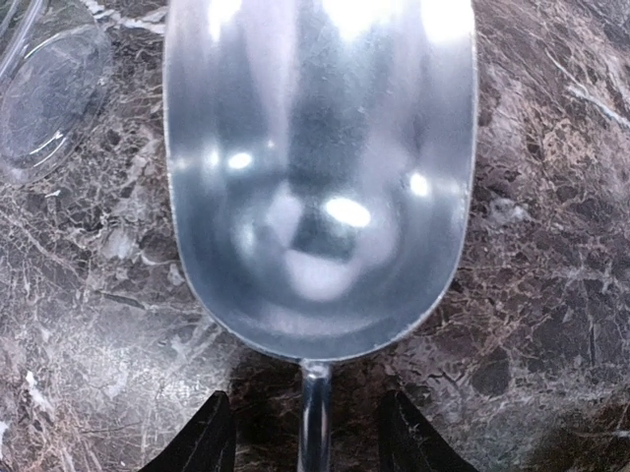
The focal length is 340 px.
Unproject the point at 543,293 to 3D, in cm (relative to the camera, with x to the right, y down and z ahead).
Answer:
(8.3, 2.0, 9.7)

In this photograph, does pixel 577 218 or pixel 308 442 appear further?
pixel 577 218

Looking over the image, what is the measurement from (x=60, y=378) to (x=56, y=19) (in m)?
0.17

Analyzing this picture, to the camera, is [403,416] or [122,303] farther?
[122,303]

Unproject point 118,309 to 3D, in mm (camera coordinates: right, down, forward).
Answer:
(-64, 25, 101)

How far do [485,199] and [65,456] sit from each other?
193 mm

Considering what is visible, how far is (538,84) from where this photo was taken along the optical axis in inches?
4.06

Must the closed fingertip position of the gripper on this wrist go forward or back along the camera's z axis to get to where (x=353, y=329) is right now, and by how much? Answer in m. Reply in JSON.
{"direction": "back", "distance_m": 0.021}

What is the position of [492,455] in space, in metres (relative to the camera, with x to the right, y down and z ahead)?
(0.068, 0.080, 0.092)

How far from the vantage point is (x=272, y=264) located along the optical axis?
79 mm

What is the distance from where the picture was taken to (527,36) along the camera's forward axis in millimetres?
105

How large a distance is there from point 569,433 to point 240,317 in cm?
13.7

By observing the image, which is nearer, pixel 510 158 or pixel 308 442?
pixel 308 442

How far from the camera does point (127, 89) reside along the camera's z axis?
108 mm

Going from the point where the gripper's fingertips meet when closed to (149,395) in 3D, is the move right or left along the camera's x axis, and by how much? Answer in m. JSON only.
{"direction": "left", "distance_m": 0.054}

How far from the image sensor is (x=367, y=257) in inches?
3.09

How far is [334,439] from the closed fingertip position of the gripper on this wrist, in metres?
0.02

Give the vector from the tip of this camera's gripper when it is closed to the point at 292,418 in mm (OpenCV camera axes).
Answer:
(-4, 6, 3)

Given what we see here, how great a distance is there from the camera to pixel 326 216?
0.269 ft

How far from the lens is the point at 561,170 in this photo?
0.328ft

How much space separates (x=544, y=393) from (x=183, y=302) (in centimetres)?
13.2

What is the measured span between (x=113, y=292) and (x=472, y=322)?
0.391 feet

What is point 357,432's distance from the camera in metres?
0.10

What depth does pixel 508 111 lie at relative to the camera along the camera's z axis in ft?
0.34

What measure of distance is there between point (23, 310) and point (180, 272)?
3.07 inches
